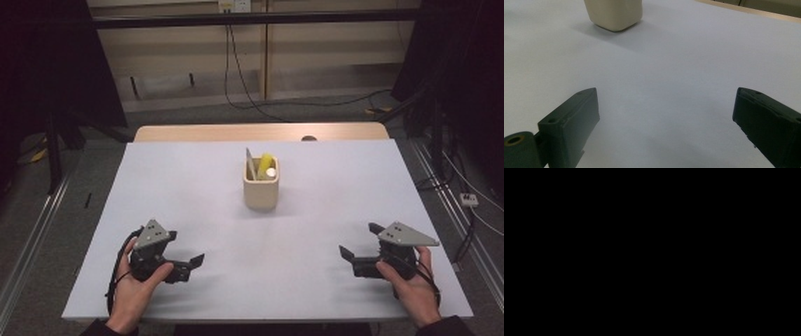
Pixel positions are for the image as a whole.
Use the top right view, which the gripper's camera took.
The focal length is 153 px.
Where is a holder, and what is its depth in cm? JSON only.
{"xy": [613, 14], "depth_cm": 23.8}
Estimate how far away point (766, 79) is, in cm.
18.8
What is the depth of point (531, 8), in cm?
33.9
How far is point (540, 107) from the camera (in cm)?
15.6
